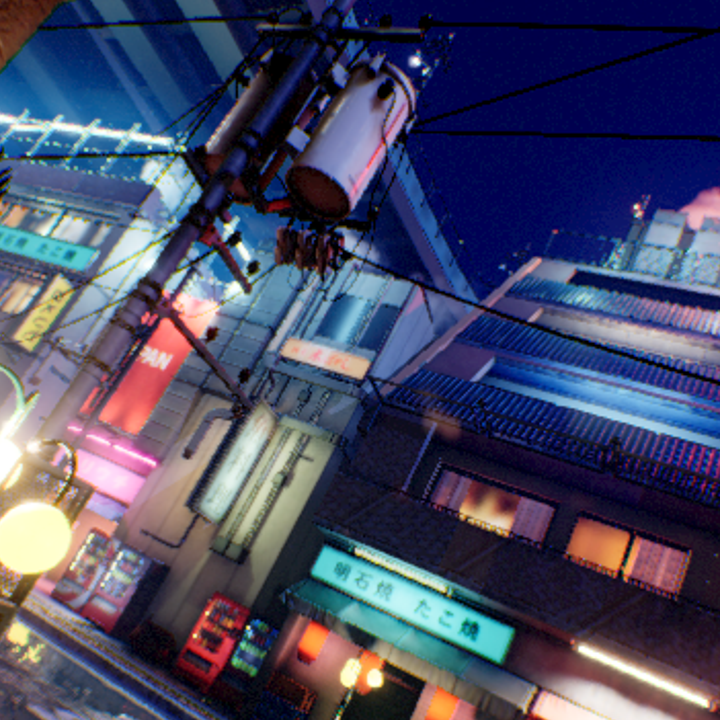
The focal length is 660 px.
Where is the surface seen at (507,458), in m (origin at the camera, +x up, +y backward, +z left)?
(-2.19, -14.13, -3.17)

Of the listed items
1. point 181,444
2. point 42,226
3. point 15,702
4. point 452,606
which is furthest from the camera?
point 42,226

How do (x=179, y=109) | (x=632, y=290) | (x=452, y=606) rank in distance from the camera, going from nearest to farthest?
(x=452, y=606), (x=632, y=290), (x=179, y=109)

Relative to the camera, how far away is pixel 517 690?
11.4 meters

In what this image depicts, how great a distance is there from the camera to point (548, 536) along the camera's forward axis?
13380mm

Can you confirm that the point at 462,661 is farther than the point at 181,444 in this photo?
No

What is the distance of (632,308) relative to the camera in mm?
19588

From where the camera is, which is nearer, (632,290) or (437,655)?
(437,655)

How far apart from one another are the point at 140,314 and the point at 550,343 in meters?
13.3

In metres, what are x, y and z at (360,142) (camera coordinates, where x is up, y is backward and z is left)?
(2.24, -7.18, 0.01)

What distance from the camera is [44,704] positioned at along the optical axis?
8020 mm

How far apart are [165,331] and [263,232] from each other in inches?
907

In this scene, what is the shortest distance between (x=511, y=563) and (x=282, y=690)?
538 centimetres

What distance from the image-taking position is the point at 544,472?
1387 cm

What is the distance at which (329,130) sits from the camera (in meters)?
7.17

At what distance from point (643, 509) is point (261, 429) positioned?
9554 mm

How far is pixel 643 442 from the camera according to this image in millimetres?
13420

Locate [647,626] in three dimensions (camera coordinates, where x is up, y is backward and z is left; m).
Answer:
(-4.55, -10.84, -4.85)

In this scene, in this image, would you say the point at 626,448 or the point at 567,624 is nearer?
the point at 567,624

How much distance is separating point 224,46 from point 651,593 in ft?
95.7

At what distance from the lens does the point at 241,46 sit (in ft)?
102

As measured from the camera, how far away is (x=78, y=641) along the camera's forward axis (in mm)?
12487

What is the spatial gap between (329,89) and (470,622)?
32.3 feet
